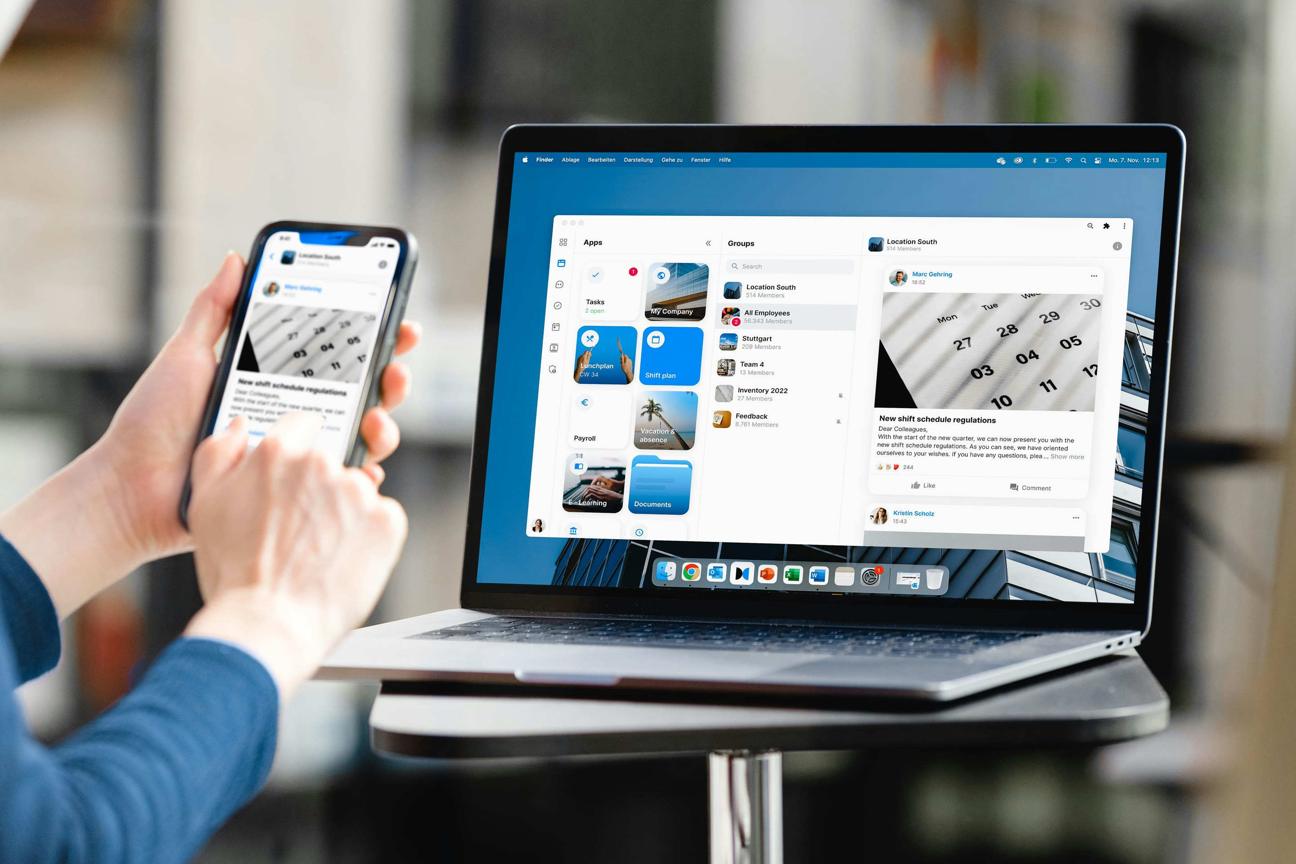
Is the smartphone seen at (312, 330)'s width under 4 cm? Return a boolean.
false

how big is the laptop keyboard seen at (731, 637) lengthwise
Round it.
It's 27 cm long.

Tell me how long the smartphone seen at (312, 330) is, end to end. Round it.
16 cm, roughly.

